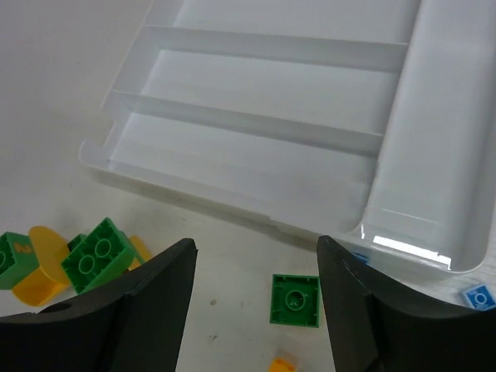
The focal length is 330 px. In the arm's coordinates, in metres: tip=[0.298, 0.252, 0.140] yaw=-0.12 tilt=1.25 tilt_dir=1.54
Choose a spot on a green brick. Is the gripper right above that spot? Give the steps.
Green brick: at (294, 292)
Going straight down, the gripper lands at: (290, 270)
Error right in the picture ≈ 0.002 m
Error up in the picture ≈ -0.014 m
Picture right, in the arm's axes = (cos(yaw), sin(yaw)) = (cos(-0.12), sin(-0.12)) = (0.993, -0.120)
Picture up, in the arm's axes = (-sin(yaw), cos(yaw)) = (0.120, 0.993)
Move = error right × picture right + error up × picture up = 0.002 × (0.993, -0.120) + (-0.014) × (0.120, 0.993) = (0.000, -0.014) m
Goal = tip + move = (0.298, 0.252) + (0.000, -0.014) = (0.298, 0.238) m
Length of the move = √(0.000² + (-0.014)²) = 0.014 m
Lined up (within 0.02 m)? 0.014 < 0.02, so yes
